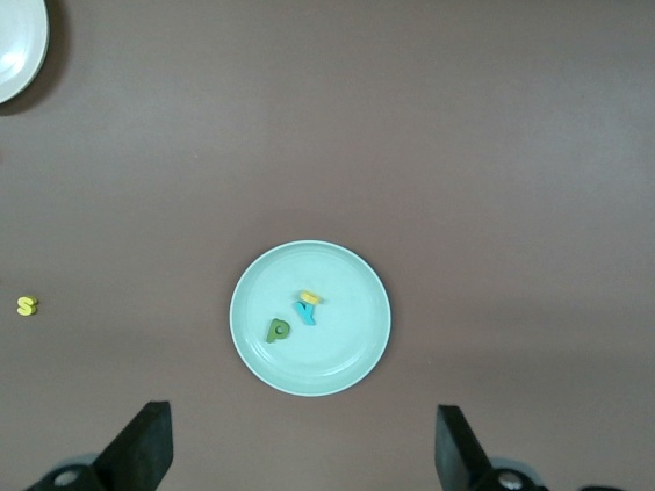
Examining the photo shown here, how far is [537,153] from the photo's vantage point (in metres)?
0.539

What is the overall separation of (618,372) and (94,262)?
69.1cm

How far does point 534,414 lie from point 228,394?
1.330 feet

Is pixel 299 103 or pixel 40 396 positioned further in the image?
pixel 40 396

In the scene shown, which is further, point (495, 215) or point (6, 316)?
point (6, 316)

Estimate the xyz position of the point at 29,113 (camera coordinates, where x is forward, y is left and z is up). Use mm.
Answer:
(560, 368, 163)

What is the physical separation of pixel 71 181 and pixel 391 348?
1.501 ft

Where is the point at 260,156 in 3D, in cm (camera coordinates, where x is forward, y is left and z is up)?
(55.4, 8.2, 10.9)

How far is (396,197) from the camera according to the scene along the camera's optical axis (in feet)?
1.814

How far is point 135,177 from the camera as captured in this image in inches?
22.22

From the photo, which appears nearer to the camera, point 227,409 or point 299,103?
point 299,103

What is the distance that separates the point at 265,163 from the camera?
0.555 metres

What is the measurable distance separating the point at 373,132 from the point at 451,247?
0.171m

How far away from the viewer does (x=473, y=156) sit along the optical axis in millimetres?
543

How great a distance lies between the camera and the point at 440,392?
22.86 inches

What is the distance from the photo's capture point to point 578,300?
0.558 metres

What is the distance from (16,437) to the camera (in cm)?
61.6

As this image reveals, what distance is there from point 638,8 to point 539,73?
0.433ft

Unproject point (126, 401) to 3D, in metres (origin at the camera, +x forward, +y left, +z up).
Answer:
(0.603, 0.270, -0.209)

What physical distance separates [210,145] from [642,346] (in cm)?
60.4

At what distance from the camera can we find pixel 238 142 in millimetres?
553
